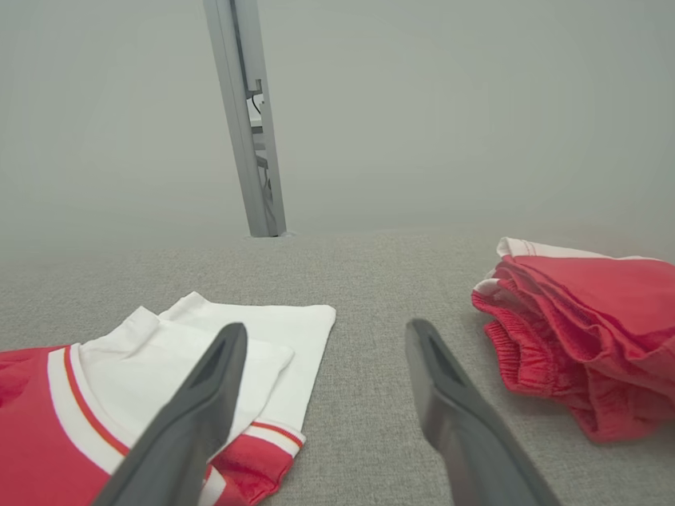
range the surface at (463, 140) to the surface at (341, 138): 20 centimeters.
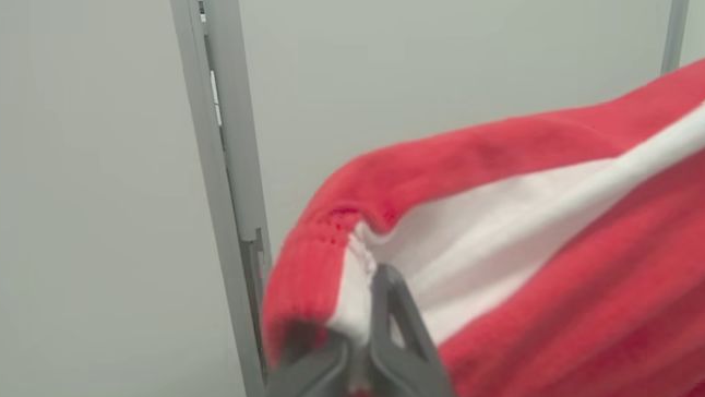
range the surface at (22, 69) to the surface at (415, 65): 44 centimeters.
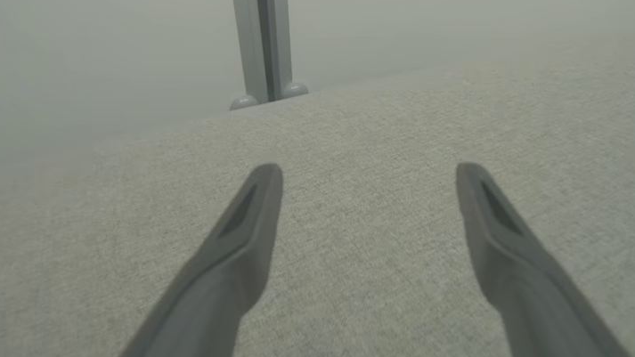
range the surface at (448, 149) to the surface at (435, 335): 12 centimeters.
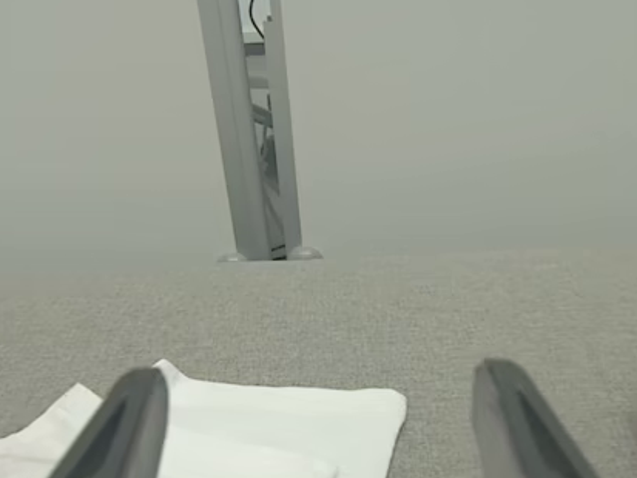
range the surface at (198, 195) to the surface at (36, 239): 18 centimeters.
